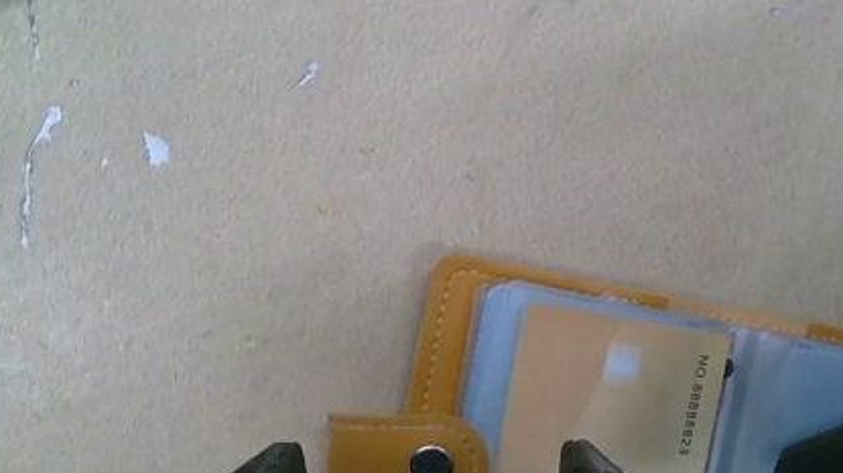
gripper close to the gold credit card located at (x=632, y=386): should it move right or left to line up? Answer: right
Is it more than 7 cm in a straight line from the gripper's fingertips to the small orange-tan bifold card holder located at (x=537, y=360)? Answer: no
